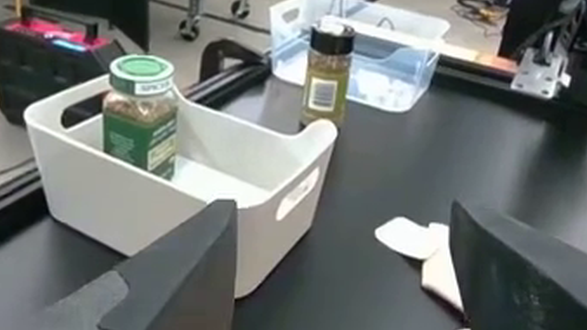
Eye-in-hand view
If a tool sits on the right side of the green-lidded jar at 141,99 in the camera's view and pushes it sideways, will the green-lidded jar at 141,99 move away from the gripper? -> Yes.
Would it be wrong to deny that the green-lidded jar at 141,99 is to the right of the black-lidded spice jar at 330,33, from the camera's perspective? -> No.
